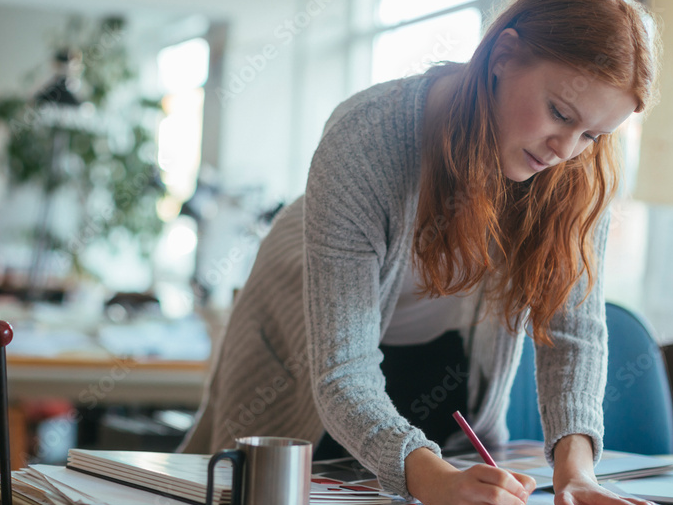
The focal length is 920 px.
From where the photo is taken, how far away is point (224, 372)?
1412mm

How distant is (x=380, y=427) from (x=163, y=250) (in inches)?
247

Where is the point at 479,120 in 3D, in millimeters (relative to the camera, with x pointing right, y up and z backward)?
(169, 156, -1089)

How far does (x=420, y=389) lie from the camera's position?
1.37m

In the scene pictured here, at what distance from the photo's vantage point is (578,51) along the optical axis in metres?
1.02

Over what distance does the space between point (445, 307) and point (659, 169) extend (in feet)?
7.14

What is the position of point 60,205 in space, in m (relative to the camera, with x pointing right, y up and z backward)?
(-2.38, 0.41, -7.95)

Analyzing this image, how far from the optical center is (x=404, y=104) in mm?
1168

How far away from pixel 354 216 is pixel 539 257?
0.29m

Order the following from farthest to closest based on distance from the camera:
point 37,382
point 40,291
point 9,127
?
point 9,127 > point 40,291 > point 37,382

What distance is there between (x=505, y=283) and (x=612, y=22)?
0.38m

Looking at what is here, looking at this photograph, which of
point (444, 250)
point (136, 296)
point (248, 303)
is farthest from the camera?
point (136, 296)

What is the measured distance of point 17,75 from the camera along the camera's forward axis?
7873 millimetres

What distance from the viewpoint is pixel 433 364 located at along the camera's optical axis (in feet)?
4.53

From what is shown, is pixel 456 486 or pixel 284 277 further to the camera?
pixel 284 277

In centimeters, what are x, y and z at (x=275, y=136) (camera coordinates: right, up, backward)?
(-39, 74, -584)

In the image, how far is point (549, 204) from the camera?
124 cm

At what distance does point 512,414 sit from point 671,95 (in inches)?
75.6

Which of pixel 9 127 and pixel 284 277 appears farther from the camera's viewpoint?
pixel 9 127

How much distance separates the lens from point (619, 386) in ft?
5.66

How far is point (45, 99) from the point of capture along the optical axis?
3.58 metres

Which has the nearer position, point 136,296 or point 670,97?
point 670,97

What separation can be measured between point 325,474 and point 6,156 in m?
5.73
